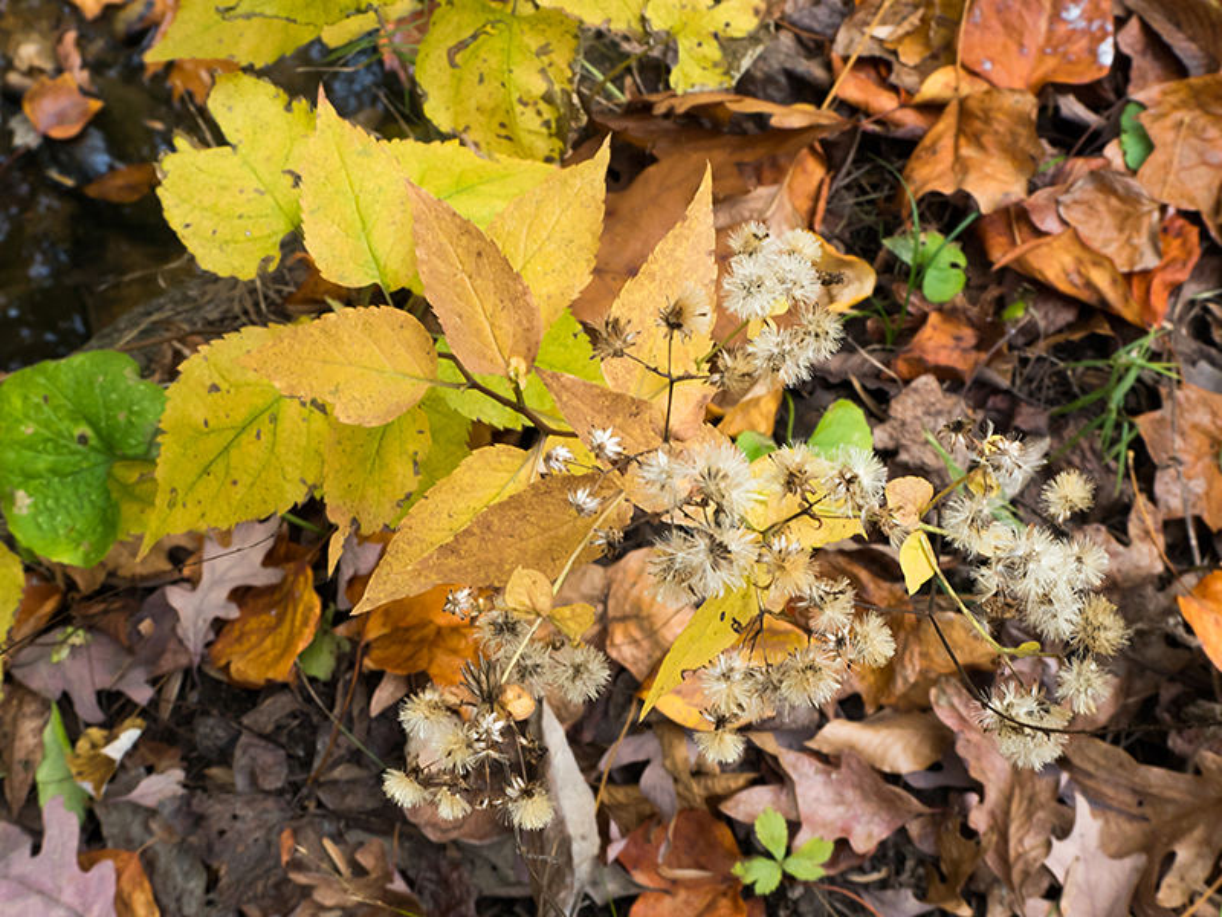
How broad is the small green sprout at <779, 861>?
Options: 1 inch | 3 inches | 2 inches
1 inch
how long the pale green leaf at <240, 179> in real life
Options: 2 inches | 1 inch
2 inches
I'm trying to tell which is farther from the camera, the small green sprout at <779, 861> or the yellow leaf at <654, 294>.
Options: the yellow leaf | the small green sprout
the small green sprout
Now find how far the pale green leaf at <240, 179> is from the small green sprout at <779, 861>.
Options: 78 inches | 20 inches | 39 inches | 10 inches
10 inches
